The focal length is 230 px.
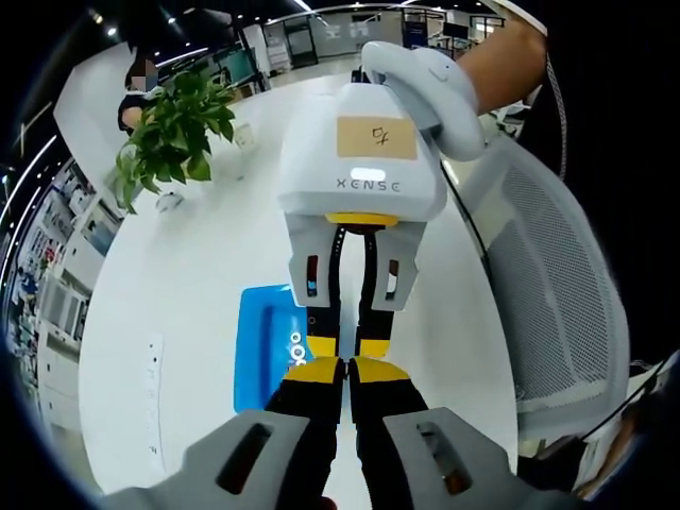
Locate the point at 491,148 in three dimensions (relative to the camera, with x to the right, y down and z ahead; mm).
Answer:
(242, -178, 282)

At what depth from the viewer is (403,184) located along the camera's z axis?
2.59 inches

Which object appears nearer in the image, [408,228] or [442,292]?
[408,228]

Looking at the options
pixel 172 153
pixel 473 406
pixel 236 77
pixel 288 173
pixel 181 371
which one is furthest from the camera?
pixel 236 77

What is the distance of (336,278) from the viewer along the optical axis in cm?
14.8

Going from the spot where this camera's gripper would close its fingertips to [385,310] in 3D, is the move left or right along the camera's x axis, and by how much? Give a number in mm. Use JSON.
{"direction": "right", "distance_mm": 23}

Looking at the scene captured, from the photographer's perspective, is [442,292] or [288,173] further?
[442,292]

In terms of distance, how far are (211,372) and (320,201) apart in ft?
1.112

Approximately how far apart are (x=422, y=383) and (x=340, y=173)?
0.264m

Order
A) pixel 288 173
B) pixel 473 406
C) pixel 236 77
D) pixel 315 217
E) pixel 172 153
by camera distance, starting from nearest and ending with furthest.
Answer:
pixel 288 173 → pixel 315 217 → pixel 473 406 → pixel 172 153 → pixel 236 77

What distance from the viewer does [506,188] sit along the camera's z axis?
29.0 centimetres

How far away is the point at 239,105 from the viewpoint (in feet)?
3.584

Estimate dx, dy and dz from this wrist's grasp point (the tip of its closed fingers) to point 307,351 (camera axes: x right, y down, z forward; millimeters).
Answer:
(-52, 65, 157)

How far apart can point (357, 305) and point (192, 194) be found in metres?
0.586

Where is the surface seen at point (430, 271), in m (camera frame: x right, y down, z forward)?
(0.127, 0.023, 0.314)

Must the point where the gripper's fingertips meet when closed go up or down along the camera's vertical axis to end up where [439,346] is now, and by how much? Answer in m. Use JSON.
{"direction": "down", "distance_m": 0.058}

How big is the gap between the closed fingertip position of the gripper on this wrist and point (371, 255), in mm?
68

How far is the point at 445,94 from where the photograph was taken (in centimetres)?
5.9

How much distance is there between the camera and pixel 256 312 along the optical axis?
29.4cm

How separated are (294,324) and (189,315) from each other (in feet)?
0.707

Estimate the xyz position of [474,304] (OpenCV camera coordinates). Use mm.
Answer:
(183, 68, 274)

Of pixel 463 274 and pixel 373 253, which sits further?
pixel 463 274

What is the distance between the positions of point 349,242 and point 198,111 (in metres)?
0.449

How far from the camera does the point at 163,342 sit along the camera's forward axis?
0.299m

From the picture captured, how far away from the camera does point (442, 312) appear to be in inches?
10.91

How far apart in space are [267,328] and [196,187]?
1.776 ft

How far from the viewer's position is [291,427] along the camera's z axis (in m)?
0.049
